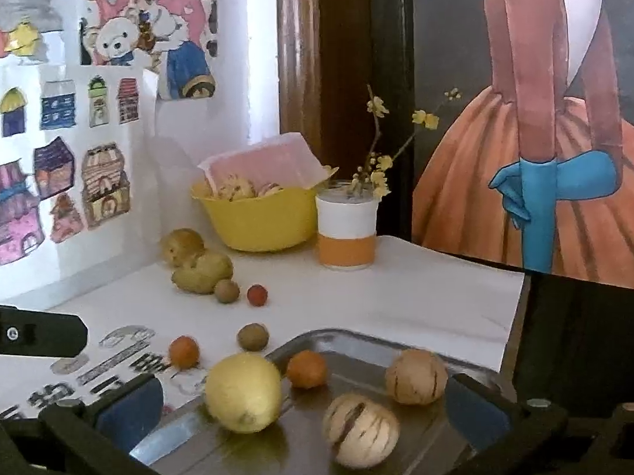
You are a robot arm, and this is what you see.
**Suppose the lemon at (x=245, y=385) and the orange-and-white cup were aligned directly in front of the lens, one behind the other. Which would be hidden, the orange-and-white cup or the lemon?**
the orange-and-white cup

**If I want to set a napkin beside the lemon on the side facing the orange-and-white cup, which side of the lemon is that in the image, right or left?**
right

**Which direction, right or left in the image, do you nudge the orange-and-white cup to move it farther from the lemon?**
right

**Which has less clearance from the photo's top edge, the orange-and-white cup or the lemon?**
the orange-and-white cup

